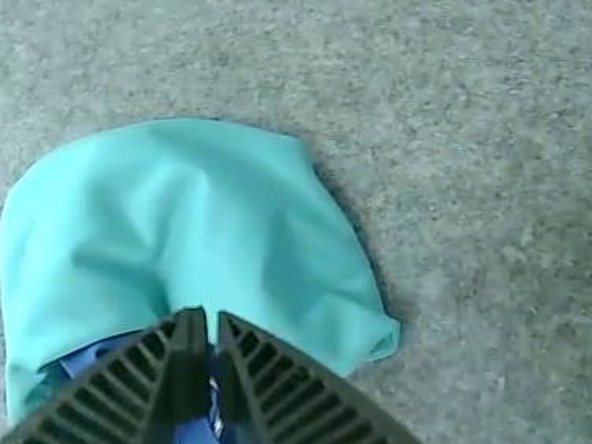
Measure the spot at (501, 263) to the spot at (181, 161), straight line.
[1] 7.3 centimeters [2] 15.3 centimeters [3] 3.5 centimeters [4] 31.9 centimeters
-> 2
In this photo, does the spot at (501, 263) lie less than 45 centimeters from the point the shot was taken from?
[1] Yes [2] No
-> 1
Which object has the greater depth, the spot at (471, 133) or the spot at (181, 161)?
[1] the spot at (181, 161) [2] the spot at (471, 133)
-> 2
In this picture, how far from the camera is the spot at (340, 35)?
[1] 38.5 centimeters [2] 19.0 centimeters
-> 1
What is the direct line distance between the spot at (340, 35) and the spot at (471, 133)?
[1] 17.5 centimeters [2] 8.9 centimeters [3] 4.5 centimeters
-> 2
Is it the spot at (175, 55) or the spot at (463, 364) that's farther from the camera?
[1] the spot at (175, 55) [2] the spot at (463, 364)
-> 1
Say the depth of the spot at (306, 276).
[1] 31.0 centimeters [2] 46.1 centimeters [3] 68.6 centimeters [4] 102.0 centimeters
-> 1
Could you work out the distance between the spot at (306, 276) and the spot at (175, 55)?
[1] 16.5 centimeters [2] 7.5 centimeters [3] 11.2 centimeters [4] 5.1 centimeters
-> 1
